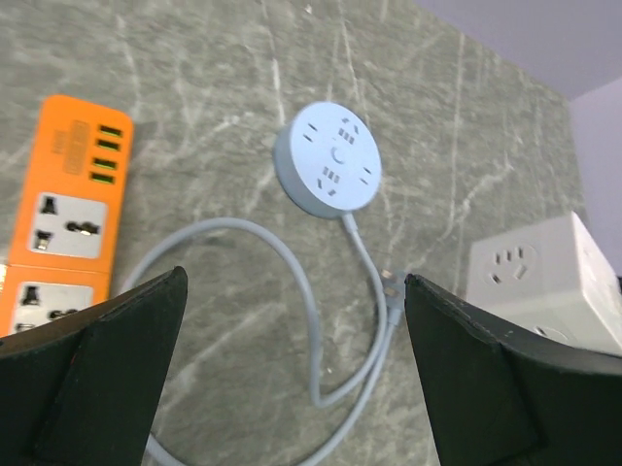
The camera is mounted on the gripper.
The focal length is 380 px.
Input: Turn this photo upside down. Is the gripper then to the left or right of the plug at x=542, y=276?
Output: Right
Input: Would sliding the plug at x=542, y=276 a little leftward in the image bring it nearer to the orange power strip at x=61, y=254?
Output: Yes
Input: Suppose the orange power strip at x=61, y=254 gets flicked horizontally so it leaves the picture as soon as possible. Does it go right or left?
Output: Left
